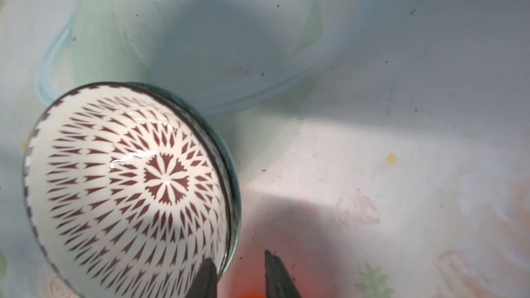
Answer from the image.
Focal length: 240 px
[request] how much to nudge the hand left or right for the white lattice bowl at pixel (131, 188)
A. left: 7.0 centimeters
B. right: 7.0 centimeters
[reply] A. left: 7.0 centimeters
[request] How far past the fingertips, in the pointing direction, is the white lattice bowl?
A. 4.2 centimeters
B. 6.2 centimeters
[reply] B. 6.2 centimeters
